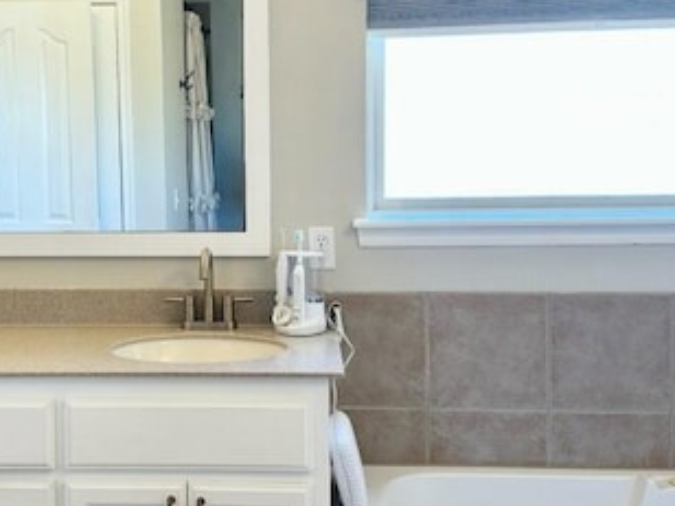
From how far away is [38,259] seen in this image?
2409mm

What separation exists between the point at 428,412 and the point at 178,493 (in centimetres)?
79

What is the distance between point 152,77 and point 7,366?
88 cm

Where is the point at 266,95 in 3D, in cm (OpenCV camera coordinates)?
(-19, -42, 237)

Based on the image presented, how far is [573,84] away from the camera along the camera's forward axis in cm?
254

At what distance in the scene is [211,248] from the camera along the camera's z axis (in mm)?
2403

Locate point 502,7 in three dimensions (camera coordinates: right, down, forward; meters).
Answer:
(0.43, -0.64, 2.41)

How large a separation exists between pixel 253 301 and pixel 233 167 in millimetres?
364

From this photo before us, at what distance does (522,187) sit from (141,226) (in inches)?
41.4

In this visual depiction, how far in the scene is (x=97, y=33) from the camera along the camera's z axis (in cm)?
235

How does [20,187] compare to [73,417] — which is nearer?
[73,417]

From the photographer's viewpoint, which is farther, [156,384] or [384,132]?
[384,132]

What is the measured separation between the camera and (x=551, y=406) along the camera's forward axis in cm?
248

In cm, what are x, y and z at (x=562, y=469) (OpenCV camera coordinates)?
(58, 57, 249)

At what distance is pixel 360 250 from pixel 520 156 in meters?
0.52

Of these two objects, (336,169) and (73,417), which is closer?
(73,417)

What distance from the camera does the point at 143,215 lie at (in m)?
2.41

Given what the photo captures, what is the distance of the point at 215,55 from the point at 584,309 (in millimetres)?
1175

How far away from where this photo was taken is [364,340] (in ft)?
8.05

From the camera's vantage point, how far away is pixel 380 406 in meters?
2.47

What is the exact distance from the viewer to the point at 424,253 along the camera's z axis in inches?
96.5
